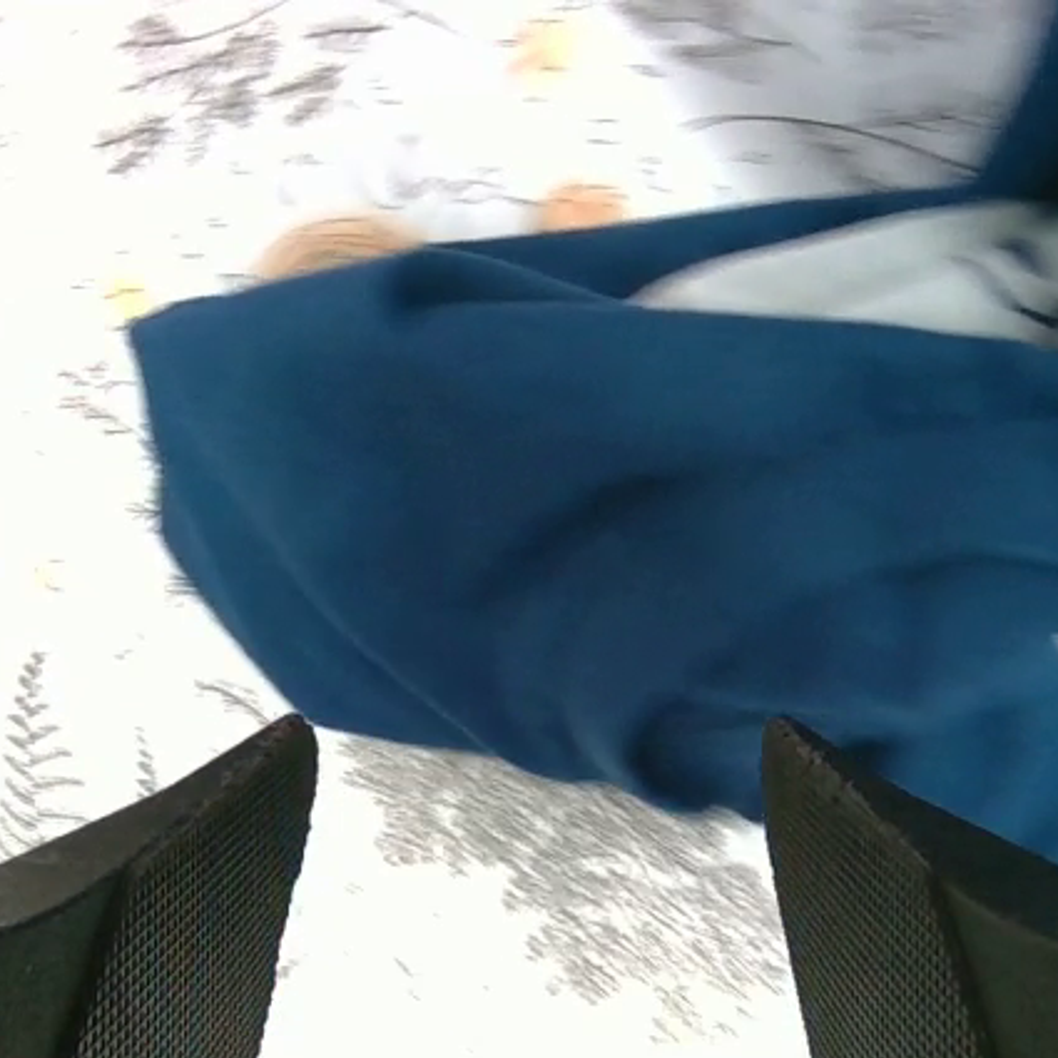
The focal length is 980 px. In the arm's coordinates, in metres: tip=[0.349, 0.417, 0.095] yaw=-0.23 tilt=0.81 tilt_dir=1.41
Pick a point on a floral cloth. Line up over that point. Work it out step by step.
Floral cloth: at (533, 997)
Spot straight below the gripper: (557, 684)
Gap right in the picture ≈ -0.006 m
Gap up in the picture ≈ -0.078 m
Picture right, in the arm's axes = (cos(yaw), sin(yaw)) = (cos(-0.23), sin(-0.23)) = (0.974, -0.228)
Picture up, in the arm's axes = (-sin(yaw), cos(yaw)) = (0.228, 0.974)
Move = gap right · picture right + gap up · picture up = -0.006 · (0.974, -0.228) + (-0.078) · (0.228, 0.974) = (-0.024, -0.075) m
Target = tip + move = (0.349, 0.417) + (-0.024, -0.075) = (0.325, 0.342) m
Distance to move = √((-0.024)² + (-0.075)²) = 0.079 m
Lined up before the move (within 0.02 m)? 0.079 ≥ 0.02, so no
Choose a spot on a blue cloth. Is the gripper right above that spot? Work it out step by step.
Blue cloth: at (533, 521)
Spot straight below the gripper: (557, 684)
Gap right in the picture ≈ -0.005 m
Gap up in the picture ≈ 0.033 m
Picture right, in the arm's axes = (cos(yaw), sin(yaw)) = (cos(-0.23), sin(-0.23)) = (0.974, -0.228)
Picture up, in the arm's axes = (-sin(yaw), cos(yaw)) = (0.228, 0.974)
Move = gap right · picture right + gap up · picture up = -0.005 · (0.974, -0.228) + 0.033 · (0.228, 0.974) = (0.003, 0.033) m
Target = tip + move = (0.349, 0.417) + (0.003, 0.033) = (0.352, 0.450) m
Distance to move = √(0.003² + 0.033²) = 0.033 m
Lined up (within 0.02 m)? 0.033 ≥ 0.02, so no
